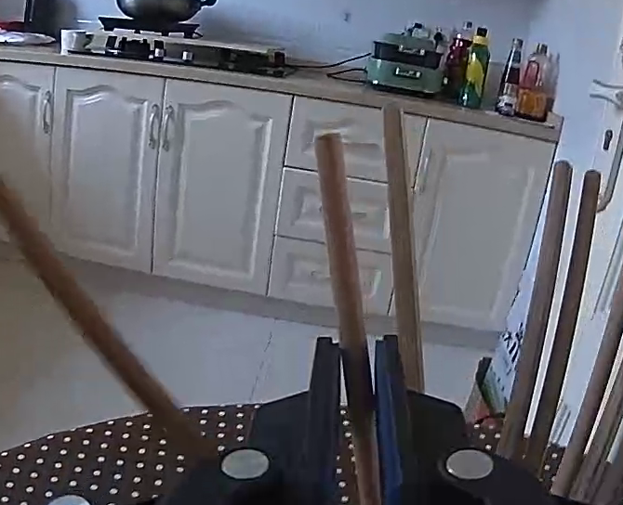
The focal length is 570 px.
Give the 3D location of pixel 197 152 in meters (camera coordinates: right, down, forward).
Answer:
(-0.347, -0.299, 1.713)

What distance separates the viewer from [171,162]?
68.25 inches

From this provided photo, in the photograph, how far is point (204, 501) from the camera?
0.069 m

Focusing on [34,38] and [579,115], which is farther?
[34,38]

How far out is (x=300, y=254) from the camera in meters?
1.807

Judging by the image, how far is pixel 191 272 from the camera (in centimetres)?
187.8

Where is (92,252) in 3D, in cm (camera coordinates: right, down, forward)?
(-75.2, 0.9, 189.0)

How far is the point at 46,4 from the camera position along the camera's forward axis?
1.979m

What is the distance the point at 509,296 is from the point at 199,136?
1.093 metres

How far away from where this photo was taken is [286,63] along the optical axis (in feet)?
6.530

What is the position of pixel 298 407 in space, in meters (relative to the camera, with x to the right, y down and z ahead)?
(-0.002, 0.026, 0.094)

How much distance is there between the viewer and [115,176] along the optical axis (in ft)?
5.804

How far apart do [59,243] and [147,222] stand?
36.5 centimetres

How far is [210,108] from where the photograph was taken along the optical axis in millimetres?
1659

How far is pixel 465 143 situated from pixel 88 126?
1166 millimetres

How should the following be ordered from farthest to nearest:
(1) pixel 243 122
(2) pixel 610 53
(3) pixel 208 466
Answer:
(1) pixel 243 122 → (2) pixel 610 53 → (3) pixel 208 466

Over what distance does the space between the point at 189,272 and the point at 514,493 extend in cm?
186.0

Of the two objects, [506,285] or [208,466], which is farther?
[506,285]

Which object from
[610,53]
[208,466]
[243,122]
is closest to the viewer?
[208,466]

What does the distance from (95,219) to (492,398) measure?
134.9 cm

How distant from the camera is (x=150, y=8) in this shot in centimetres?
177.8

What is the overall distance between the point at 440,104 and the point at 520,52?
13.08 inches

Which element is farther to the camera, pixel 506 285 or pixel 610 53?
pixel 506 285
